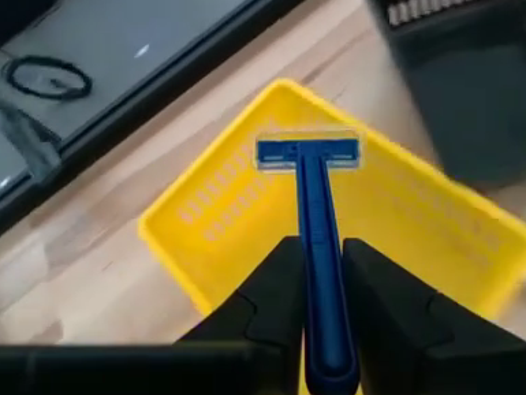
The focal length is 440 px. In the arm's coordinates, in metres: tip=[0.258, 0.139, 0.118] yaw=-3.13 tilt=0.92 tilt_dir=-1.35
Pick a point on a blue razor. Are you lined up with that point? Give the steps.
Blue razor: at (317, 243)
Spot straight below the gripper: (324, 261)
Offset right in the picture ≈ 0.000 m
Offset up in the picture ≈ 0.002 m
Picture right, in the arm's axes = (cos(yaw), sin(yaw)) = (cos(-3.13), sin(-3.13)) = (-1.000, -0.012)
Picture up, in the arm's axes = (-sin(yaw), cos(yaw)) = (0.012, -1.000)
Move = offset right × picture right + offset up × picture up = 0.000 × (-1.000, -0.012) + 0.002 × (0.012, -1.000) = (0.000, -0.002) m
Target = tip + move = (0.258, 0.139) + (0.000, -0.002) = (0.258, 0.137) m
Distance to move = √(0.000² + (-0.002)²) = 0.002 m
Lined up (within 0.02 m)? 0.002 < 0.02, so yes
